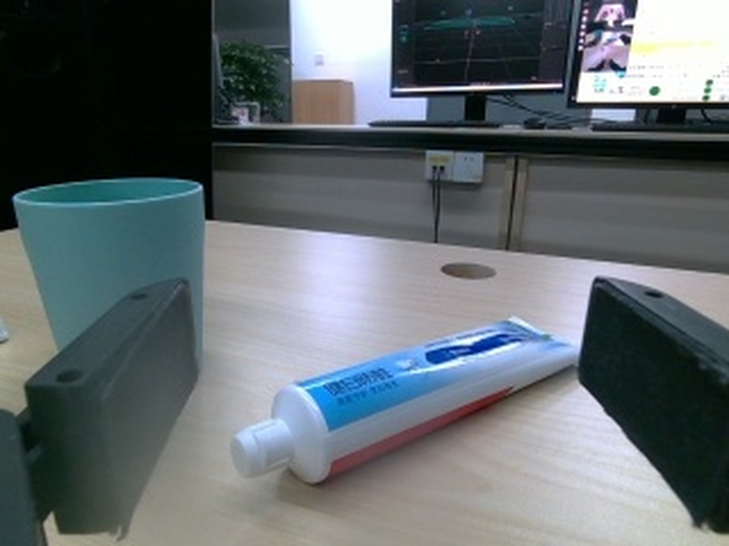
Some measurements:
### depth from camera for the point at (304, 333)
12.6 in.

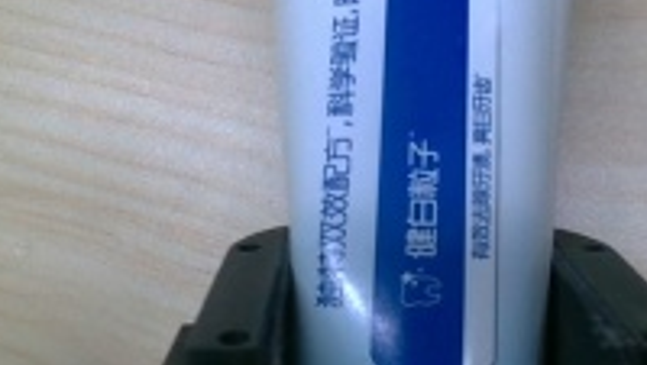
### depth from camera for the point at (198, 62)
5.1 in.

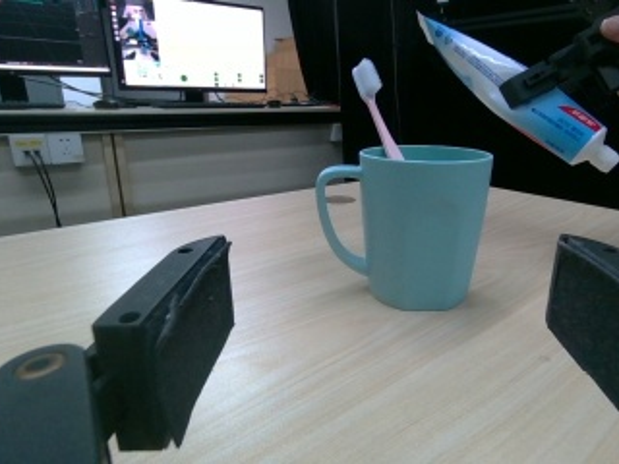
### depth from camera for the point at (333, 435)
7.0 in.

